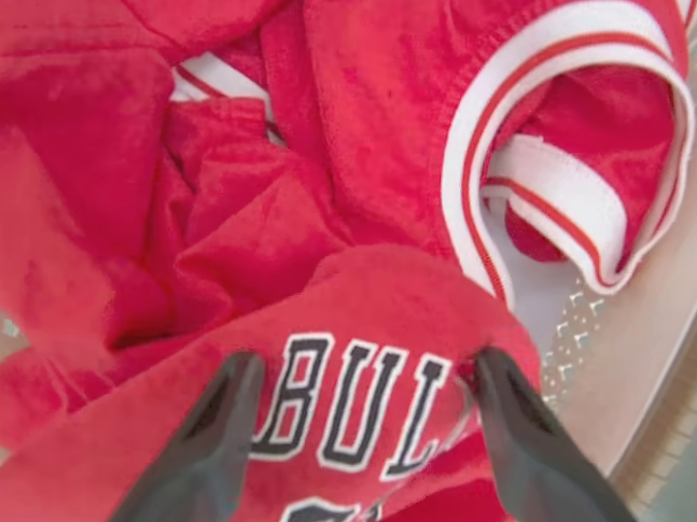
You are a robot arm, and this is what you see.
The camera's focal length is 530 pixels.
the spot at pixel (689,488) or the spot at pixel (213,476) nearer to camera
The spot at pixel (213,476)
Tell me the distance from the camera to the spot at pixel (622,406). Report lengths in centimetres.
14.3 cm
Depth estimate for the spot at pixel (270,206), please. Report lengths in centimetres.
15.1 cm
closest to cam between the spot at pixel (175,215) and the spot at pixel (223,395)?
The spot at pixel (223,395)
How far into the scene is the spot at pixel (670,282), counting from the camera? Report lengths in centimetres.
14.2 cm
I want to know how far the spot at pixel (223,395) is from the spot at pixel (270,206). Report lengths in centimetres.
7.3 cm
